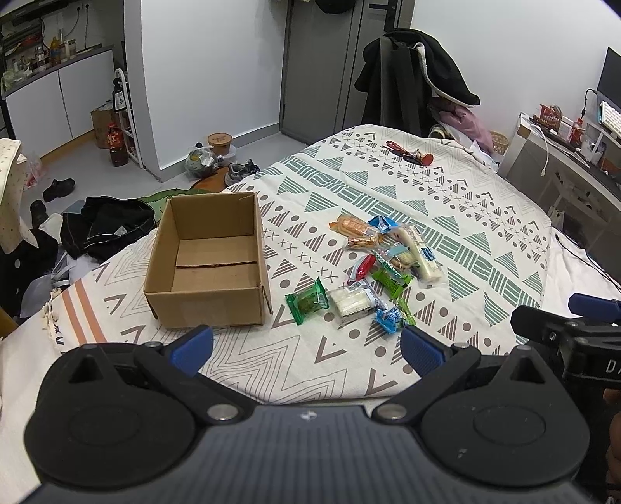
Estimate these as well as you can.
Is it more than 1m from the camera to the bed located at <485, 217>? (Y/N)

N

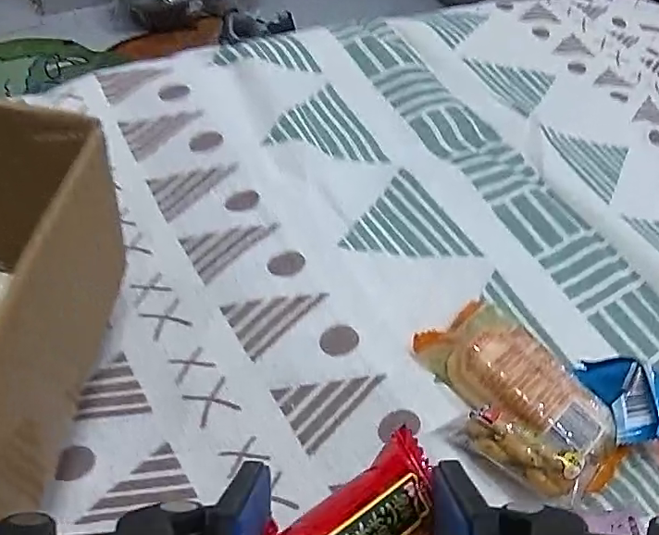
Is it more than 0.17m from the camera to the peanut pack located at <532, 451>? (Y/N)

Y

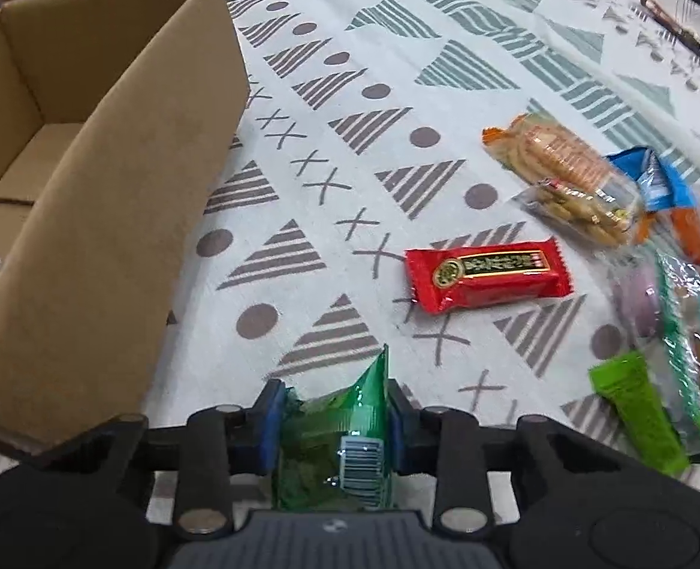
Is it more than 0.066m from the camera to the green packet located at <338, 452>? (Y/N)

Y

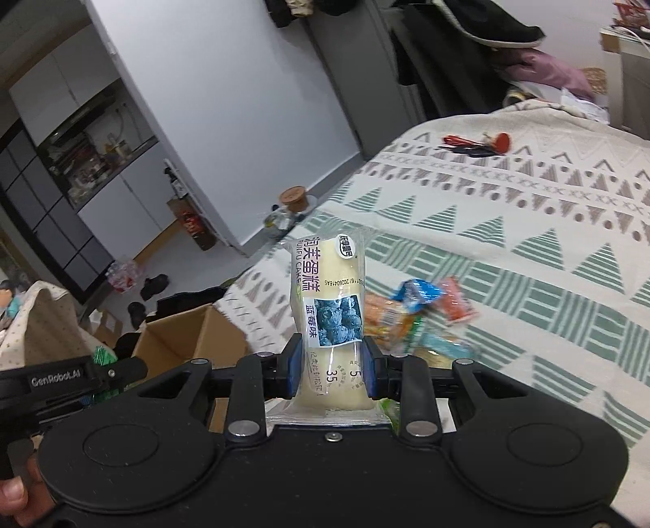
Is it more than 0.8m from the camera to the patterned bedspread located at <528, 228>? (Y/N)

N

